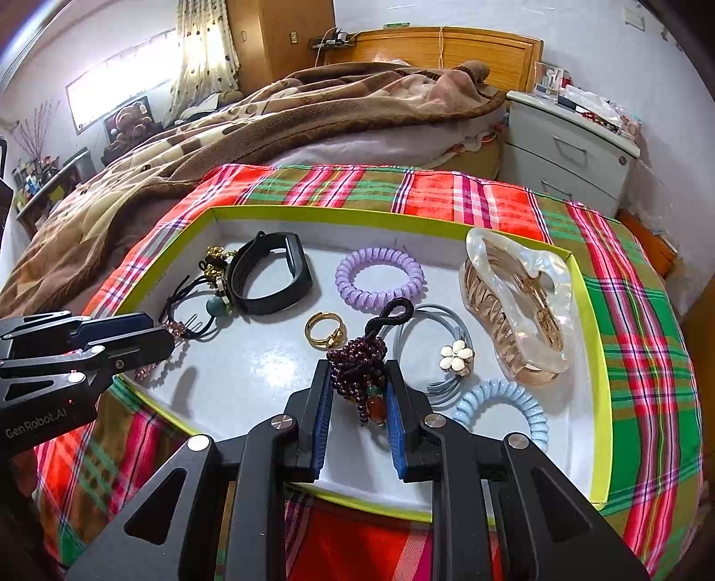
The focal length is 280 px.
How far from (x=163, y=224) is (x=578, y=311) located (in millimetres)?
378

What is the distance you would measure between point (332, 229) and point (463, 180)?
15.4 centimetres

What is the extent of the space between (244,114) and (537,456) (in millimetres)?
1101

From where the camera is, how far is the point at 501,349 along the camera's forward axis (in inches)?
4.85

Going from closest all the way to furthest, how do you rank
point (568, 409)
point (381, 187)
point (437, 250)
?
point (568, 409) < point (437, 250) < point (381, 187)

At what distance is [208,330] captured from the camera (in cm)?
15.4

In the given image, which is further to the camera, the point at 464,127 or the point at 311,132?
the point at 464,127

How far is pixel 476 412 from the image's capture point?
0.370ft

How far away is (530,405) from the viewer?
10.6 centimetres

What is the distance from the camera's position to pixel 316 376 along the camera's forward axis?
0.103 m

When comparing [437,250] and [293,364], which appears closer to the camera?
[293,364]

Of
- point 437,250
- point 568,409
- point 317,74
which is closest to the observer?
point 568,409

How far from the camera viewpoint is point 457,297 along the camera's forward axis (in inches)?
6.19

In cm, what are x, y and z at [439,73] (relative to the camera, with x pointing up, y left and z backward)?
(78.4, -29.3, -67.9)

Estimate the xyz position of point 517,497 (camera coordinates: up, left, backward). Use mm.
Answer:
(-48, -40, -45)

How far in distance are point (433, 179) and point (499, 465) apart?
256 mm

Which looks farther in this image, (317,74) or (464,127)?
(317,74)

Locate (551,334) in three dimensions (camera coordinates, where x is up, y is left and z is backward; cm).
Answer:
(-1.7, -9.6, -11.0)

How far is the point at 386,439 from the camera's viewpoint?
0.361ft

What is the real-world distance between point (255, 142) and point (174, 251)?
0.341 m

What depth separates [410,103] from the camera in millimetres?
694

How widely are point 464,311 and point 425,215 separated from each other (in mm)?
95

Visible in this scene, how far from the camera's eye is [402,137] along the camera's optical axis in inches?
18.57
